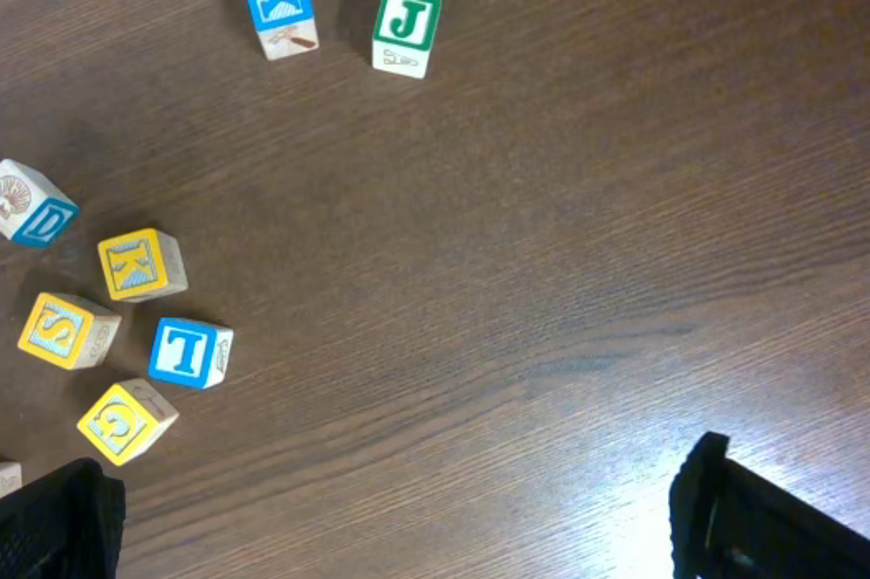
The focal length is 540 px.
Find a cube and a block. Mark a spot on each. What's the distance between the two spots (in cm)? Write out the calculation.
Cube: pixel (70, 328), depth ≈ 26.6 cm
Block: pixel (19, 199), depth ≈ 26.9 cm
Offset in the image plane ≈ 7.1 cm
Depth offset = 26.9 − 26.6 = 0.3 cm
Distance = √(offset in the image plane² + depth offset²) = √(7.1² + 0.3²) = 7.1 cm
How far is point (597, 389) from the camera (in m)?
0.29
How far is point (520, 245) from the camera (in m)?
0.30
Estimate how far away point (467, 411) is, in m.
0.29
